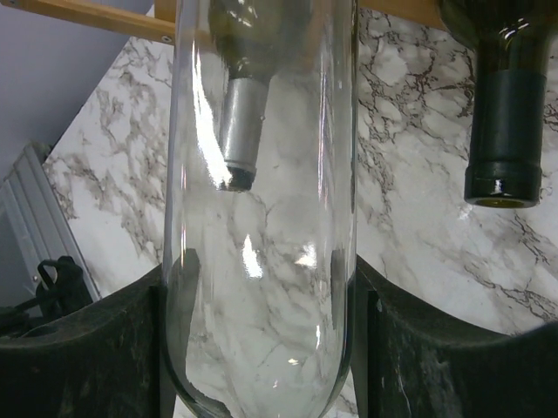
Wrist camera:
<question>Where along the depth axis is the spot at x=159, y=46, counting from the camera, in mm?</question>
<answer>422</answer>
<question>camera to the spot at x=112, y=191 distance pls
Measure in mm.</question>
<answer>426</answer>
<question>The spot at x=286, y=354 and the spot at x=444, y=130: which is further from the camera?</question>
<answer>spot at x=444, y=130</answer>
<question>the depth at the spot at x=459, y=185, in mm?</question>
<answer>249</answer>
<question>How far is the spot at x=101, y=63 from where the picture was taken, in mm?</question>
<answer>492</answer>
